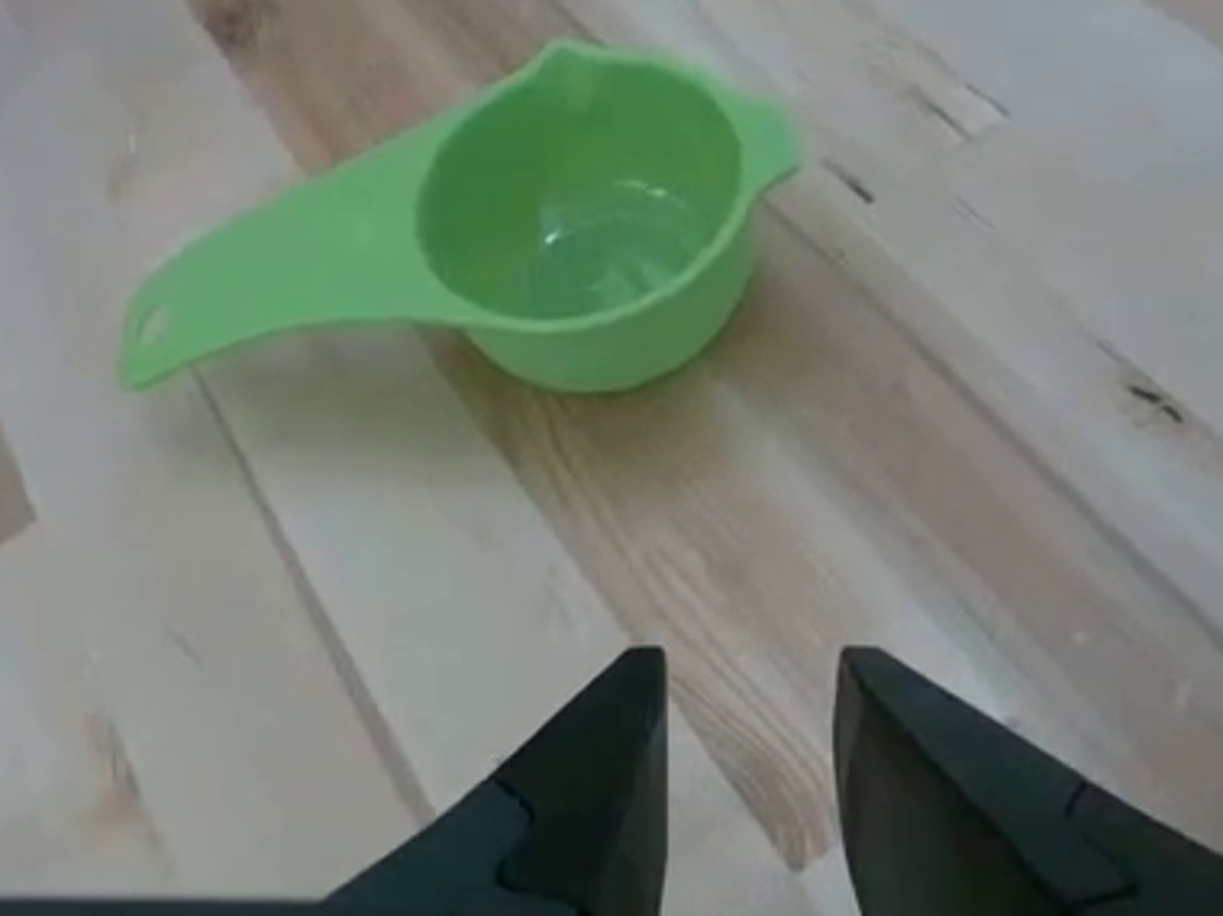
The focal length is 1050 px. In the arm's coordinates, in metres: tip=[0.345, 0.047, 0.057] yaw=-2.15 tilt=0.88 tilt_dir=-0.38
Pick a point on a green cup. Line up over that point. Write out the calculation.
Green cup: at (582, 227)
Going straight down, the gripper lands at: (818, 829)
Error right in the image ~ -0.039 m
Error up in the image ~ 0.122 m
Image right, in the arm's axes = (cos(yaw), sin(yaw)) = (cos(-2.15), sin(-2.15)) = (-0.547, -0.837)
Image up, in the arm's axes = (-sin(yaw), cos(yaw)) = (0.837, -0.547)
Move = error right * image right + error up * image up = -0.039 * (-0.547, -0.837) + 0.122 * (0.837, -0.547) = (0.123, -0.034) m
Target = tip + move = (0.345, 0.047) + (0.123, -0.034) = (0.468, 0.013) m
Length of the move = sqrt(0.123**2 + (-0.034)**2) = 0.128 m
Lined up to begin with (within 0.02 m)? 0.128 >= 0.02, so no
